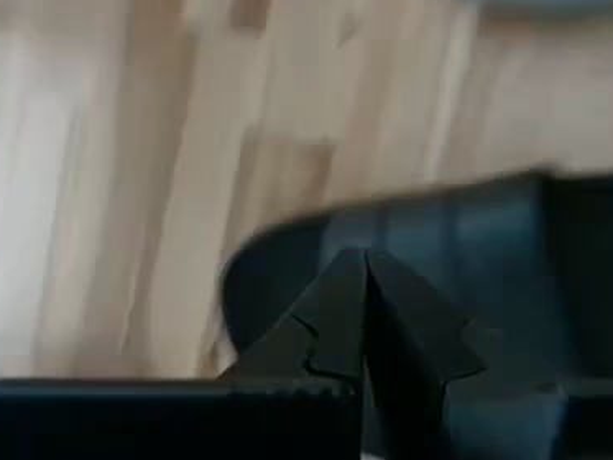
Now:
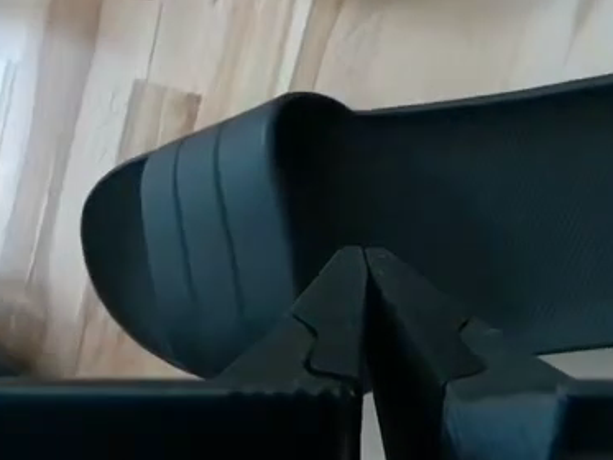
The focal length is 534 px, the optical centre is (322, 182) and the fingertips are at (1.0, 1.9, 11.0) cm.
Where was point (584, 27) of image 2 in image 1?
out of view
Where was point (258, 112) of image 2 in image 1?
[499, 189]
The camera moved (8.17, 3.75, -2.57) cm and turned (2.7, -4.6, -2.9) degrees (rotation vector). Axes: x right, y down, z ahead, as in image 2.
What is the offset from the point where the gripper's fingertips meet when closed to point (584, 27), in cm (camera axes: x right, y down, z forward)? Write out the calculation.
Same point in image 1: out of view, so can't triangulate
Estimated depth ≈ 18.7 cm
Right of the camera = (x - centre x) · depth / focal length = (584 - 322) · 18.7 / 534 = 9.2 cm
Down from the camera = (y - centre y) · depth / focal length = (27 - 182) · 18.7 / 534 = -5.4 cm
From the fingertips = (right, down, depth) - fingertips = (9.2, -5.4, 18.7) - (1.0, 1.9, 11.0) = (8.2, -7.3, 7.7) cm
Between the fingers? no
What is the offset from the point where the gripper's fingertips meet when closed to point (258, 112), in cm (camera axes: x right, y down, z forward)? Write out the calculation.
Same point in image 1: (499, 189)
Lens distortion: small
Corrected for the turn = (499, 189) rotated by (-2.7, 4.6, 2.9) degrees = (547, 225)
Disparity in x = 547 - 258 = 289 px
Pixels from centre = 547 - 322 = 225 px
Depth = (focal length · move right - pixels from centre · move ahead) / disparity = (534 · 8.17 - 225 · (-2.57)) / 289 = (4362.78 - (-578.25)) / 289 = 4941.03 / 289 = 17.1 cm
Right of the camera = (x - centre x) · depth / focal length = (258 - 322) · 17.1 / 534 = -2.0 cm
Down from the camera = (y - centre y) · depth / focal length = (112 - 182) · 17.1 / 534 = -2.2 cm
From the fingertips = (right, down, depth) - fingertips = (-2.0, -2.2, 17.1) - (1.0, 1.9, 11.0) = (-3.0, -4.1, 6.1) cm
Between the fingers? no
